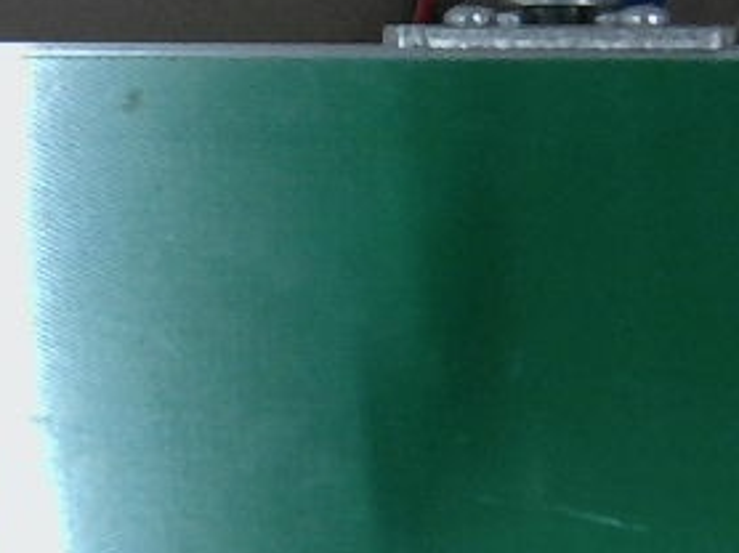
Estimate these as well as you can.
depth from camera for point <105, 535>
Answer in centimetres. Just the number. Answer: 19.8
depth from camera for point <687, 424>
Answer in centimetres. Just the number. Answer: 18.2
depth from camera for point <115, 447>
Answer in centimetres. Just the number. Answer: 19.5
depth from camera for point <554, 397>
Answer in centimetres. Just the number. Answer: 18.4
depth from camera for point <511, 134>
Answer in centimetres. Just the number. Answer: 17.7
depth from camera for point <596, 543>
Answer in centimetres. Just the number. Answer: 18.7
